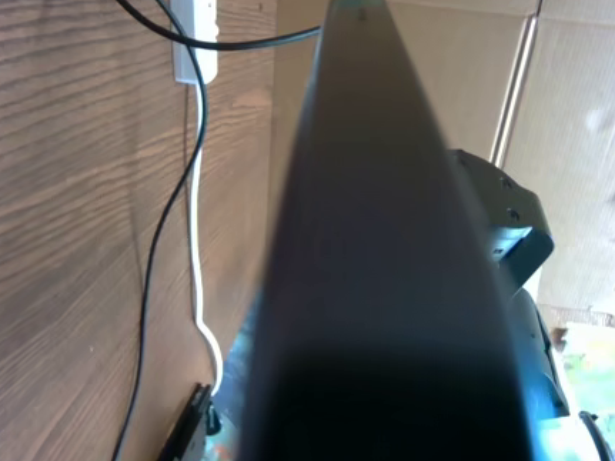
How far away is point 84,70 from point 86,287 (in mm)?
154

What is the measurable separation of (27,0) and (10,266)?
148 millimetres

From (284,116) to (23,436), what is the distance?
686 millimetres

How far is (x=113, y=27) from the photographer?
33.9 cm

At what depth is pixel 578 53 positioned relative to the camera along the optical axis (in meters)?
0.76

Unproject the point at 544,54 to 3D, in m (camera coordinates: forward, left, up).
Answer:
(0.769, -0.403, 0.299)

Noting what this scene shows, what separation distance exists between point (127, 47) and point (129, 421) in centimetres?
33.4

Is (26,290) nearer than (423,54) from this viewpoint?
Yes

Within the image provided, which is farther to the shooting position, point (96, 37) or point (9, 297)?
point (96, 37)

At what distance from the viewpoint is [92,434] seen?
38.5 cm

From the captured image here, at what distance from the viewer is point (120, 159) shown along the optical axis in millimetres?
373

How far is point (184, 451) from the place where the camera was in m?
0.55

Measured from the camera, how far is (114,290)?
1.282 ft

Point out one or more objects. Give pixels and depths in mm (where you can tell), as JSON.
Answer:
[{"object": "phone", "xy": [380, 259]}, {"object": "thick white cord", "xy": [196, 257]}, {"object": "socket", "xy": [197, 24], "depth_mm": 426}]

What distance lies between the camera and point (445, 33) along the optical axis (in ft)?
2.56

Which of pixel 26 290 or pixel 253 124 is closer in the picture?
pixel 26 290

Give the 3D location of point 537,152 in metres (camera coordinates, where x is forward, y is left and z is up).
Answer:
(0.835, -0.424, 0.145)

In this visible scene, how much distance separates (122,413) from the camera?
1.414 ft
